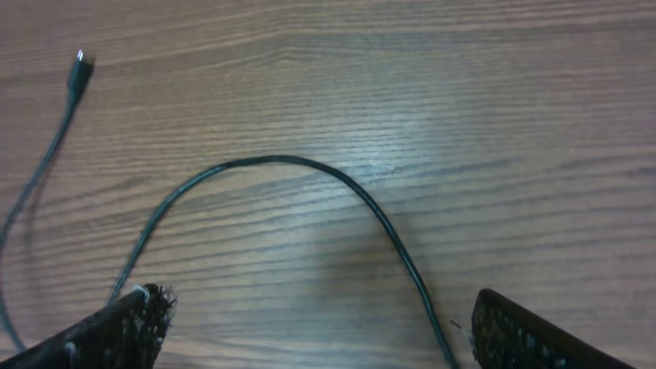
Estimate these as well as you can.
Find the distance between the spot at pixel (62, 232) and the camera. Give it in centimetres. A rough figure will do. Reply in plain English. 26 centimetres, roughly.
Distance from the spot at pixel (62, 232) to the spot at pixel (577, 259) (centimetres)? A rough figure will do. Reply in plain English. Looks like 37 centimetres.
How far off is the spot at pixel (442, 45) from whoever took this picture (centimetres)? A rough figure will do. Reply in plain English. About 23 centimetres from the camera.
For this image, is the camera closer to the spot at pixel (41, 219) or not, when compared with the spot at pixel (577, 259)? No
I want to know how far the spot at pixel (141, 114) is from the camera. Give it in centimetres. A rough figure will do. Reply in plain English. The camera is 26 centimetres from the spot at pixel (141, 114).
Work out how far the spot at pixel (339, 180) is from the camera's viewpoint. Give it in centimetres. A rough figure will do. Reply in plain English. Depth: 23 centimetres.
